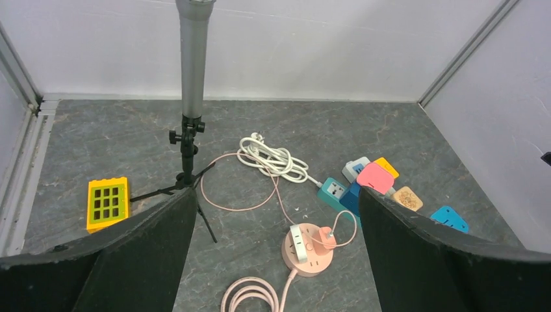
The camera is separated from the small pink plug @ (327, 239) by 20.8 inches.
Looking through the camera, pixel (273, 131) is about 29.8 inches away.
The distance from the camera to the yellow block @ (106, 203) is 20.1 inches.
Comparing how far pixel (430, 21) and pixel (268, 190) are from the camera, the nearer is pixel (268, 190).
